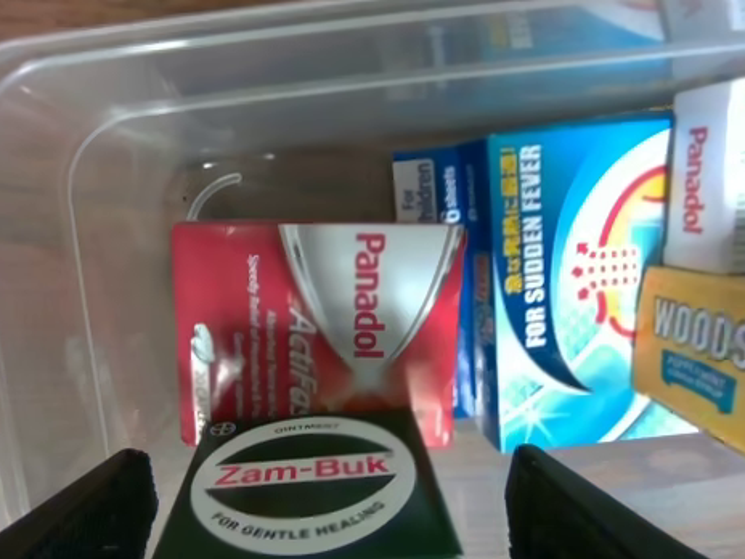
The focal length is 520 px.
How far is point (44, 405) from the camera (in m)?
0.19
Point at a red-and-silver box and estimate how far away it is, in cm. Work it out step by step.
Pixel: (318, 304)
Opposite edges: (178, 333), (454, 335)
Apparent size = sqrt((454 - 178)^2 + (335 - 333)^2) = 276 px
Real size: about 8.4 cm
Depth = focal length * real size / apparent size = 520 * 8.4 / 276 = 15.8 cm
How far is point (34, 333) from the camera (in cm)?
19.0
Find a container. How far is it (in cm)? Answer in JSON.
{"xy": [196, 138], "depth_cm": 18.1}
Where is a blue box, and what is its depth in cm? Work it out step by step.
Pixel: (575, 191)
Opposite edges: (565, 124), (589, 442)
Apparent size = sqrt((589 - 565)^2 + (442 - 124)^2) = 319 px
Real size: about 10.3 cm
Depth = focal length * real size / apparent size = 520 * 10.3 / 319 = 16.8 cm
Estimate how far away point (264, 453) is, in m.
0.14
